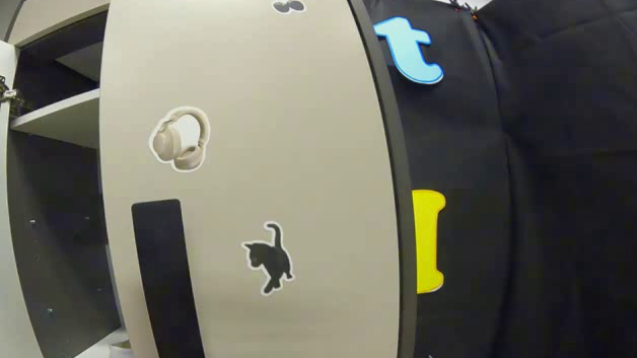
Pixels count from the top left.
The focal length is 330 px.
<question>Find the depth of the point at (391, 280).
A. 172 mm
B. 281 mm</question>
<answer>B</answer>
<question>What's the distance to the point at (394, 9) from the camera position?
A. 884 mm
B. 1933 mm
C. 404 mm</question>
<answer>A</answer>
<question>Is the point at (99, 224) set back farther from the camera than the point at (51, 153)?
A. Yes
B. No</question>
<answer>A</answer>
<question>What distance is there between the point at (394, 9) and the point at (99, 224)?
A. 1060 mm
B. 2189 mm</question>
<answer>A</answer>
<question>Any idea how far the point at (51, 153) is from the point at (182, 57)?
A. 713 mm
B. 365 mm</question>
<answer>B</answer>
